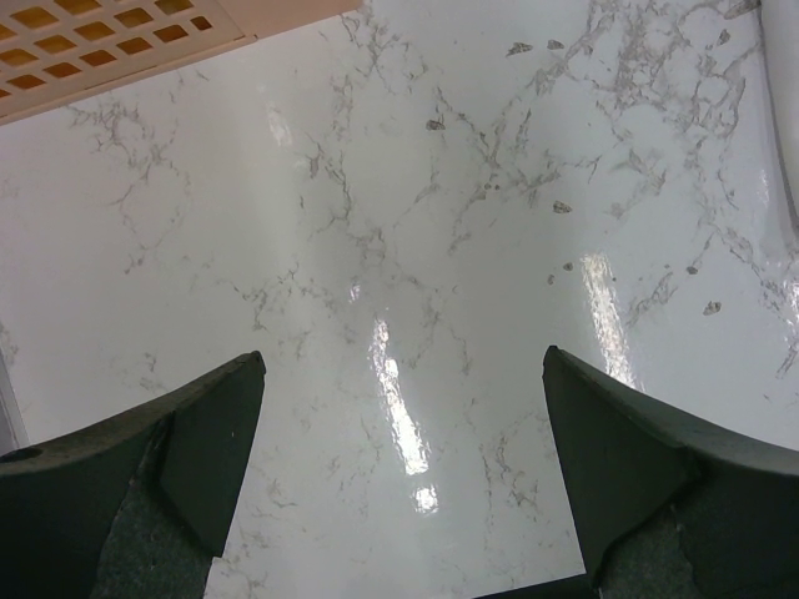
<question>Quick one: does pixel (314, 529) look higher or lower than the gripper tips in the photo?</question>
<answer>Lower</answer>
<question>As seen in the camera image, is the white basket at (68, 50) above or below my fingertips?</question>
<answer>Above</answer>
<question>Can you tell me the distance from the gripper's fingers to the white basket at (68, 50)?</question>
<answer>About 239 millimetres</answer>
